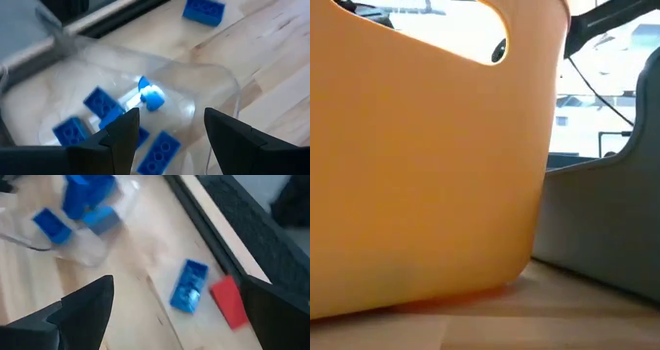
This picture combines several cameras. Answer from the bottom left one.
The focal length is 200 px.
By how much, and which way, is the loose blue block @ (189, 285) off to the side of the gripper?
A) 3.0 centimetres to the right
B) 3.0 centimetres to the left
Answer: A
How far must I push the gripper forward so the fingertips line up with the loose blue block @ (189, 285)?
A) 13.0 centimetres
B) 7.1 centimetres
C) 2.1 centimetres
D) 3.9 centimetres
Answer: A
